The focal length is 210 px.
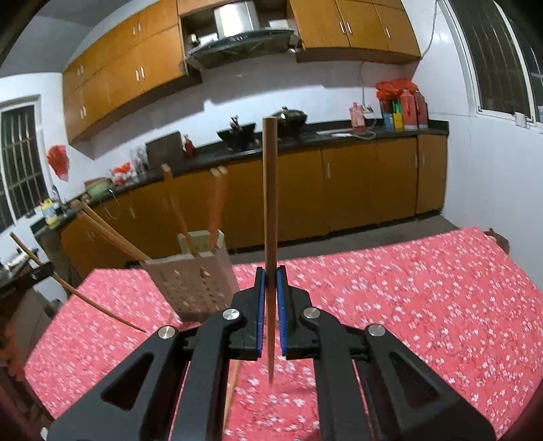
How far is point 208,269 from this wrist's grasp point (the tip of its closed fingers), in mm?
164

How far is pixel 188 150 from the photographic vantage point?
1.710 meters

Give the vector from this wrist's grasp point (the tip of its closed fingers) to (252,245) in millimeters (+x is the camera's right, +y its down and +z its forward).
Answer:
(-142, 152, 1431)

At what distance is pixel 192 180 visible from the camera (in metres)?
1.337

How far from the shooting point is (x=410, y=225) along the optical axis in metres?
1.445

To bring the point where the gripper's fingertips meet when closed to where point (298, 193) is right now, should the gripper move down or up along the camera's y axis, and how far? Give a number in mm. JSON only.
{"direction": "up", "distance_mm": 214}

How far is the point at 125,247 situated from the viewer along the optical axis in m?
0.236

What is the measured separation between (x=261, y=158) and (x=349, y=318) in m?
1.156

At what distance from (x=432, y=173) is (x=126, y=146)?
113.36 inches

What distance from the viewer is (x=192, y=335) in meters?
0.069

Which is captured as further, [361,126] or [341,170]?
[361,126]

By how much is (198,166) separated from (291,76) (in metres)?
1.131

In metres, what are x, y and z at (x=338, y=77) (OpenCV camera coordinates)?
(0.605, -1.279, 1.483)

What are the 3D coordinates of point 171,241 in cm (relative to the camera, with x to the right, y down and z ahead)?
(-79.6, 16.6, 154.6)

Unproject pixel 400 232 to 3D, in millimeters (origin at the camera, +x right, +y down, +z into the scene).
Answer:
(1007, 95, 1408)

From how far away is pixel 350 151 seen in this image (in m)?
1.249

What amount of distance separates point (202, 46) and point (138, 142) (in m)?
1.180

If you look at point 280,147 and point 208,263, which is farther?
point 280,147

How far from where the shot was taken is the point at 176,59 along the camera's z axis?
1116 mm

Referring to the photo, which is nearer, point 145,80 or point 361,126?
point 145,80

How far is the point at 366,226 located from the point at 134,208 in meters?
1.856

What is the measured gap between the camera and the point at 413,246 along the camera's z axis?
388 mm

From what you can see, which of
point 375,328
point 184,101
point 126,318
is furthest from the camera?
point 184,101

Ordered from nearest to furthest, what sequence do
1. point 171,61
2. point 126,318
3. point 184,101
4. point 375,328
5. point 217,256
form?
point 375,328 < point 217,256 < point 126,318 < point 171,61 < point 184,101

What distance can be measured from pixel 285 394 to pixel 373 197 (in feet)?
4.750

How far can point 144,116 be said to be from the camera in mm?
1616

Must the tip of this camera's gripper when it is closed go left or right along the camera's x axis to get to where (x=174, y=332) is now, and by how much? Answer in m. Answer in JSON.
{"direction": "left", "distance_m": 0.036}
